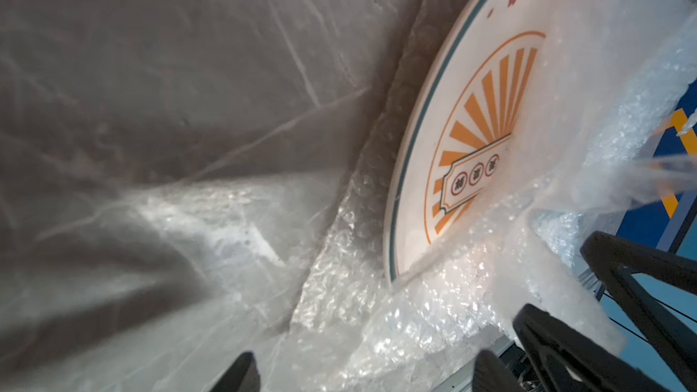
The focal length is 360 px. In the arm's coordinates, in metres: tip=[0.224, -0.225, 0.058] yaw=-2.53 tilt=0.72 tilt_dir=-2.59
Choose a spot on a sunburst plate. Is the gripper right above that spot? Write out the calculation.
Sunburst plate: at (466, 119)
Spot straight below the gripper: (287, 277)
Offset right in the image ≈ 0.084 m
Offset up in the image ≈ 0.035 m
Image right, in the arm's axes = (cos(yaw), sin(yaw)) = (cos(-2.53), sin(-2.53)) = (-0.819, -0.574)
Image up, in the arm's axes = (-sin(yaw), cos(yaw)) = (0.574, -0.819)
Move = offset right × image right + offset up × image up = 0.084 × (-0.819, -0.574) + 0.035 × (0.574, -0.819) = (-0.049, -0.077) m
Goal = tip + move = (0.224, -0.225) + (-0.049, -0.077) = (0.175, -0.302) m
Distance to move = √((-0.049)² + (-0.077)²) = 0.091 m
Lined up (within 0.02 m)? 0.091 ≥ 0.02, so no
